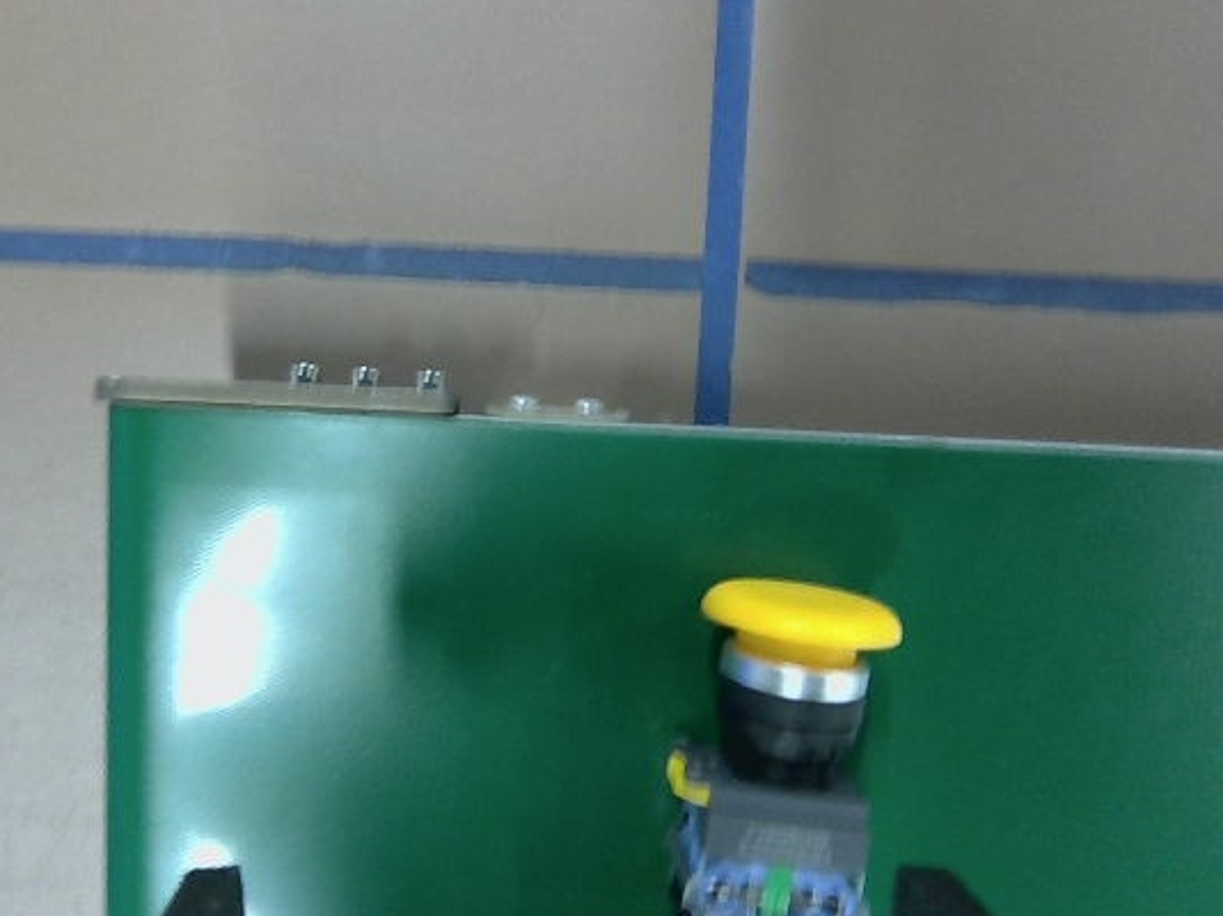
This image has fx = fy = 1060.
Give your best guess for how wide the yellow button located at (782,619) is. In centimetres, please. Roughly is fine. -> About 2 centimetres.
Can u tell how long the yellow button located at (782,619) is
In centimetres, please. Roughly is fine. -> About 4 centimetres.
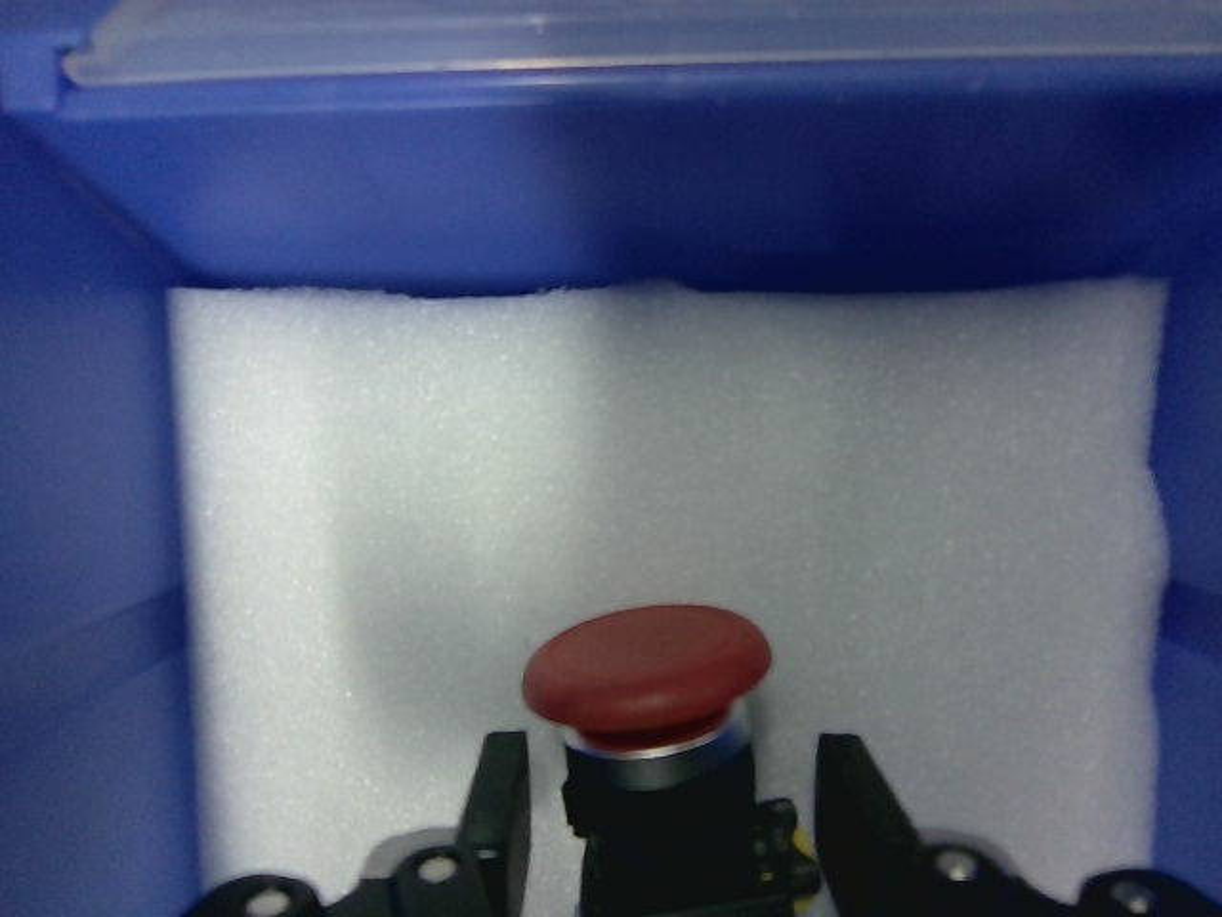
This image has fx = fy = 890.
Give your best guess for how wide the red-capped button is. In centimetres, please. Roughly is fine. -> About 4 centimetres.
